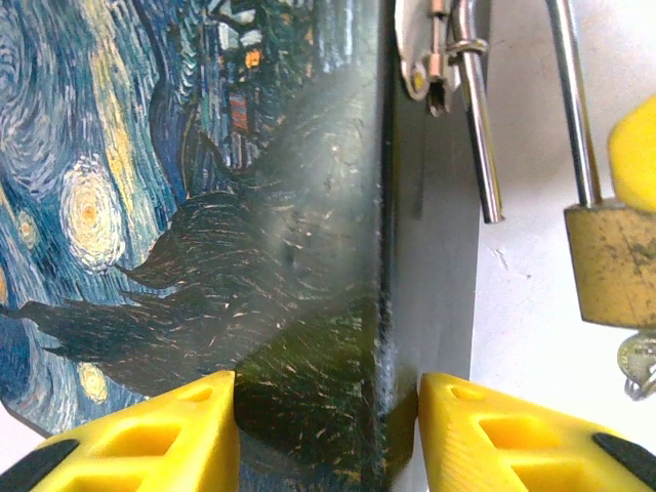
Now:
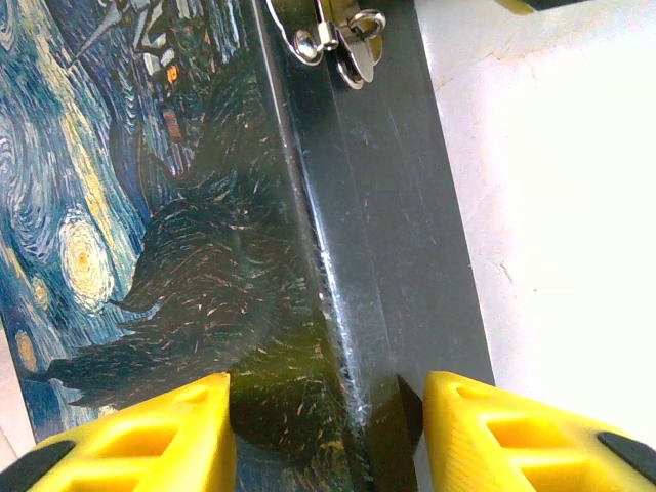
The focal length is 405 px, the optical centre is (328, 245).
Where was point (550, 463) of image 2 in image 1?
on the gripper
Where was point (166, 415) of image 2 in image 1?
on the gripper
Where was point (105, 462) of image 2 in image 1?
on the gripper
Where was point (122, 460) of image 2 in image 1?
on the gripper
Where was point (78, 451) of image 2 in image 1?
on the gripper
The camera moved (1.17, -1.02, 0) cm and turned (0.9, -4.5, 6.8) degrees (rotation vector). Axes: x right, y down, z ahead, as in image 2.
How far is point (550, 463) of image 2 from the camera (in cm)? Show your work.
In image 1: it moves with the camera, so can't triangulate
Estimated depth ≈ 5.8 cm
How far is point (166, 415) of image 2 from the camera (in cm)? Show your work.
In image 1: it moves with the camera, so can't triangulate
Estimated depth ≈ 7.2 cm
